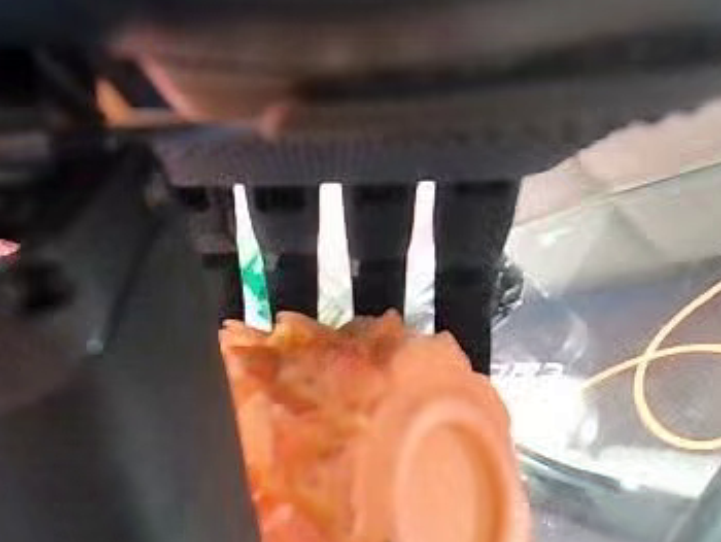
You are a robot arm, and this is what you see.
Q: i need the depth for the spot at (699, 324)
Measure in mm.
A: The spot at (699, 324) has a depth from the camera of 332 millimeters.
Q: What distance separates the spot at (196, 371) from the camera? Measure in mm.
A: The spot at (196, 371) has a depth from the camera of 59 millimeters.
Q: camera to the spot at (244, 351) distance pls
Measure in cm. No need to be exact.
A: Looking through the camera, the spot at (244, 351) is about 11 centimeters away.
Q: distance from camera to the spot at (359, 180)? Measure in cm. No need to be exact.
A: The z-distance from the camera to the spot at (359, 180) is 8 centimeters.
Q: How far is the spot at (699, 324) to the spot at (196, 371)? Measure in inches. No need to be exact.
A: The distance separating the spot at (699, 324) and the spot at (196, 371) is roughly 13 inches.
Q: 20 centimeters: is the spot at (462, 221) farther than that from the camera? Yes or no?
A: no
